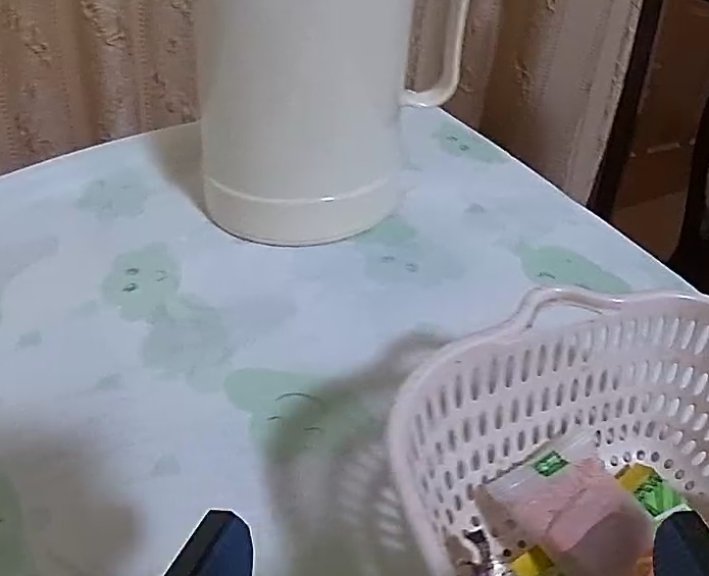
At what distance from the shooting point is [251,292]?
326 mm

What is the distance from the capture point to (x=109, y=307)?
0.31 m

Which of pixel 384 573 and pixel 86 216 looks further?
pixel 86 216

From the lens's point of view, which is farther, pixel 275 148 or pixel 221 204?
pixel 221 204

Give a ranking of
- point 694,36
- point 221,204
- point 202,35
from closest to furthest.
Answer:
point 202,35
point 221,204
point 694,36

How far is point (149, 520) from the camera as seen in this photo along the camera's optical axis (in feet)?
0.73

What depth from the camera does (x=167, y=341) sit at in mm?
297

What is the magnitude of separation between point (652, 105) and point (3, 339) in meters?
1.75

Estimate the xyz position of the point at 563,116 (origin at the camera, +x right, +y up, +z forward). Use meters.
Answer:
(0.392, 0.338, 1.135)

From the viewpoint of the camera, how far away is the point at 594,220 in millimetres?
394

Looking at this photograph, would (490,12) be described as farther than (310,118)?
Yes

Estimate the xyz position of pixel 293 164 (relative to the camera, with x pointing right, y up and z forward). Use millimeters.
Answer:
(-34, 66, 332)

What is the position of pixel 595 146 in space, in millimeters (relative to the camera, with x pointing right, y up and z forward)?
(500, 311, 1241)

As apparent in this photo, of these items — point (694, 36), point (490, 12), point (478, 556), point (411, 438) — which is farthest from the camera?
point (694, 36)

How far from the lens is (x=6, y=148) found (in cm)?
73.5

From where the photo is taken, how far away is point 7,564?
20.2cm

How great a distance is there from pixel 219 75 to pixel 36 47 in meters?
0.61

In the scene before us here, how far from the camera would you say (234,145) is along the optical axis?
334 millimetres

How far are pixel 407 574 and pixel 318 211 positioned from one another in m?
0.20

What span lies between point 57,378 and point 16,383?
2.3 cm

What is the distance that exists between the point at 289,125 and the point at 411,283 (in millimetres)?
106

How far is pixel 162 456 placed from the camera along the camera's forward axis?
24.5 cm

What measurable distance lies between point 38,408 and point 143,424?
5.6 cm
